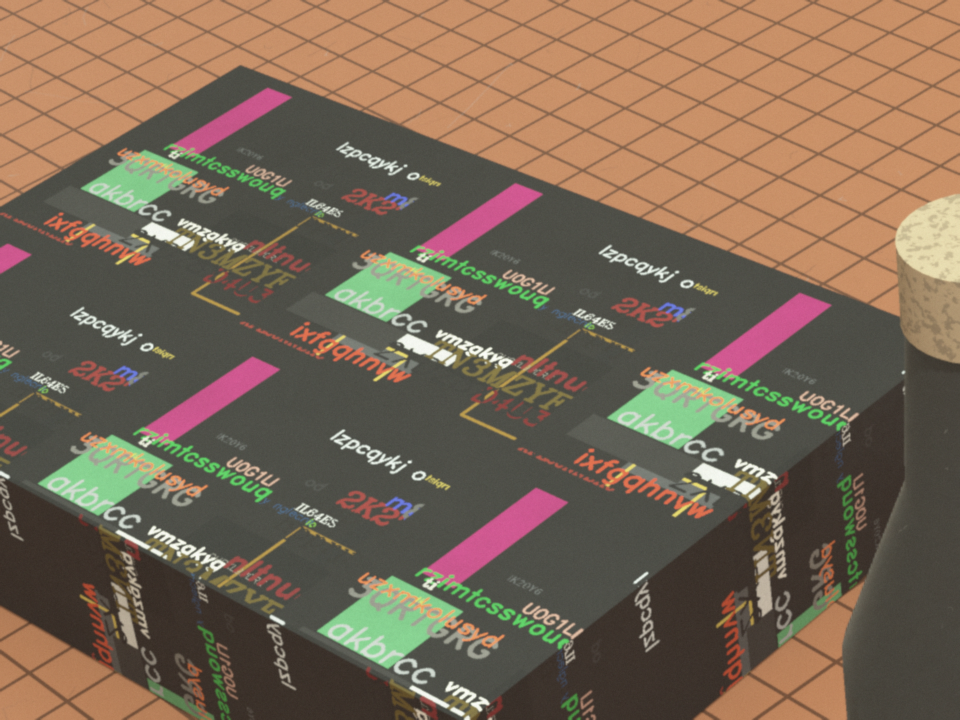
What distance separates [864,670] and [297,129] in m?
0.42

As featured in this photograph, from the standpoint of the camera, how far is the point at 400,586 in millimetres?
805

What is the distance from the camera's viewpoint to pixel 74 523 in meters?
0.85

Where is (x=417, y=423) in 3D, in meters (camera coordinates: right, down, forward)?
(-0.016, 0.017, 0.862)

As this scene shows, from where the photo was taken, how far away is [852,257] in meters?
1.00

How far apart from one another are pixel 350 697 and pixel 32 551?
0.408ft

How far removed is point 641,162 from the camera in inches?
41.76

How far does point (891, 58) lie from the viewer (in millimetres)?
1096

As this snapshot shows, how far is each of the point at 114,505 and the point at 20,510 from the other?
34 mm

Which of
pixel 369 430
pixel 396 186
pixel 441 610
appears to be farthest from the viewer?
pixel 396 186

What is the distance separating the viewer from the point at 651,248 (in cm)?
91.8

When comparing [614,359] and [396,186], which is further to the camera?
[396,186]

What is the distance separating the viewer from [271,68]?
1.14 metres

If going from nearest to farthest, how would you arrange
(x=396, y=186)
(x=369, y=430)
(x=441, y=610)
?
(x=441, y=610), (x=369, y=430), (x=396, y=186)

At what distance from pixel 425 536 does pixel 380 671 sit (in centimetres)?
5.2

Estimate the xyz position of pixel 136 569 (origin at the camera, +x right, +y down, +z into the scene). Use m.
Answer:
(-0.088, 0.053, 0.838)

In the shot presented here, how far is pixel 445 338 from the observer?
89.3 cm

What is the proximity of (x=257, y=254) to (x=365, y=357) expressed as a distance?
0.220 ft

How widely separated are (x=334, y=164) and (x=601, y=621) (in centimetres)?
23.7

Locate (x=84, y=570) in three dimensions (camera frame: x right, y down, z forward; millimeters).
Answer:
(-103, 55, 859)

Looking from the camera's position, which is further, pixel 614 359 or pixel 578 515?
pixel 614 359

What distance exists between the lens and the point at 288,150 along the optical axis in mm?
988

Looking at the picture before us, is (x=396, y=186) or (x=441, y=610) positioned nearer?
(x=441, y=610)
